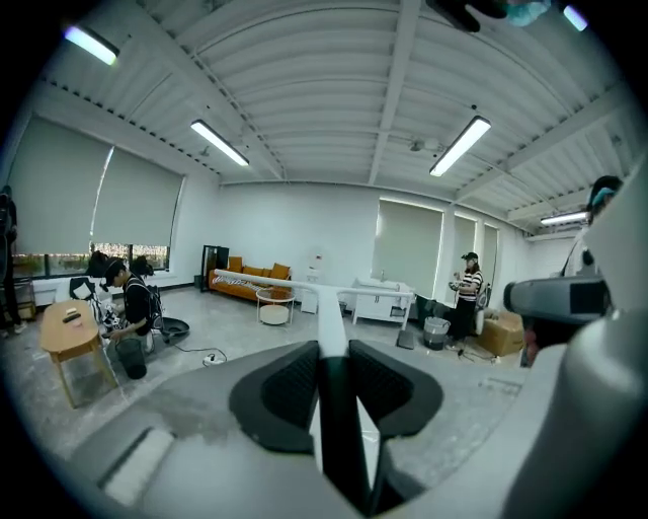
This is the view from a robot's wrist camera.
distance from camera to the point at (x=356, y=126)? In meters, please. 1.514
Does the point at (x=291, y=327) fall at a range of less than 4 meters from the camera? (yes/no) yes
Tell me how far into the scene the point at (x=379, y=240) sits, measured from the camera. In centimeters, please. 288.5
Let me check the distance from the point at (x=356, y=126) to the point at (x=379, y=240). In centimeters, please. 199.2
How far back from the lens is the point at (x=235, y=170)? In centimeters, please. 285.4
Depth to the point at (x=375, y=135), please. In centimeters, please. 161.1
